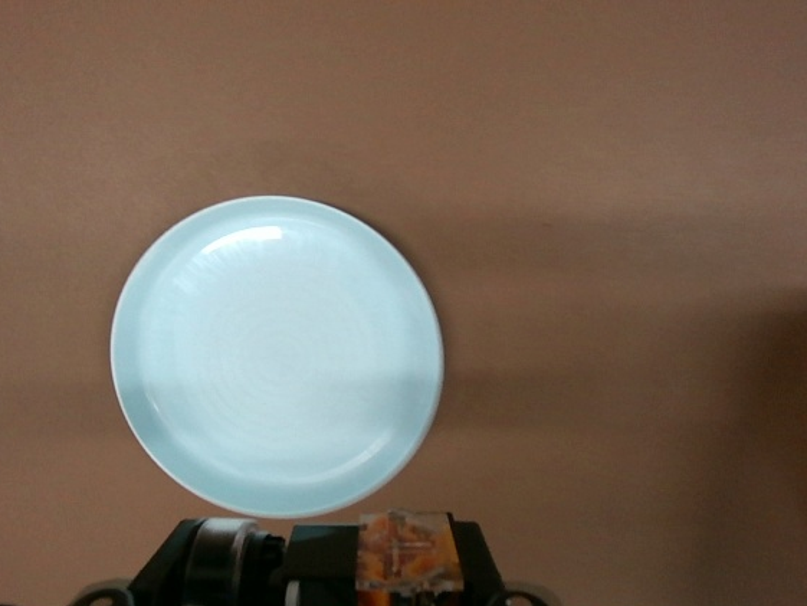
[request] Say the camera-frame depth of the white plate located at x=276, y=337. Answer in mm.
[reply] The camera is 323 mm from the white plate located at x=276, y=337.
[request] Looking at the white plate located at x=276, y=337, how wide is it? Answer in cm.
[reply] Close to 18.5 cm.
